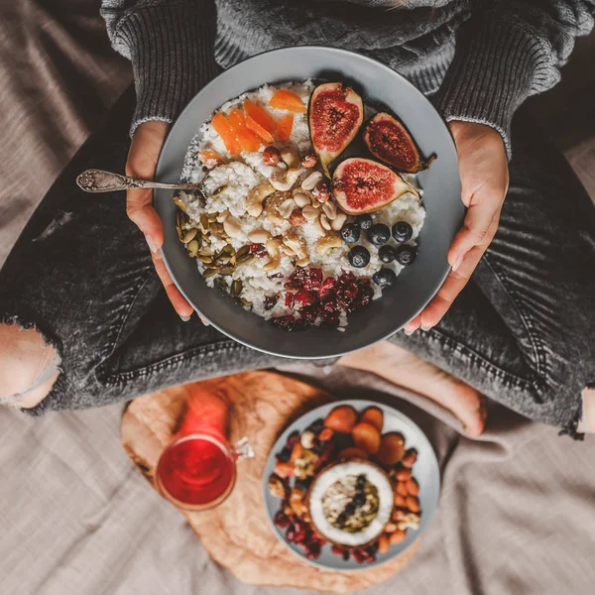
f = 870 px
Measured along its longest side, the fig half seen at (333, 120) is about 71mm.
The straight-line distance between the dried apricot slice seen at (243, 132) and the ornate silver spoon seen at (124, 182) is 98mm.
Comparing the ornate silver spoon and the white plate, the more distant object is the white plate.
Taking its longest dimension, the dried apricot slice seen at (243, 132) measures about 35mm.
From the image, the width of the red drink seen at (199, 455) is estimated at 83mm.
Of the red drink seen at (199, 455) and the dried apricot slice seen at (243, 132), nearest the camera position is the dried apricot slice.
